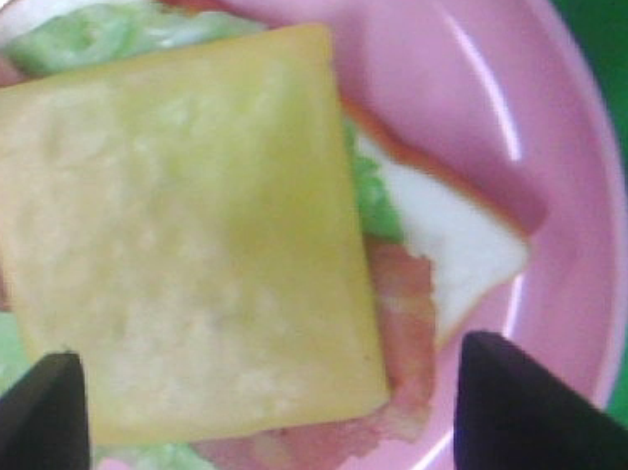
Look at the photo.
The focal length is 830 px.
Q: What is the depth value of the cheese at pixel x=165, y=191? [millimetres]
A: The cheese at pixel x=165, y=191 sits about 188 millimetres away.
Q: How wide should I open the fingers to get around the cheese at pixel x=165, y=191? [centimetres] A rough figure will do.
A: The cheese at pixel x=165, y=191: about 8 centimetres.
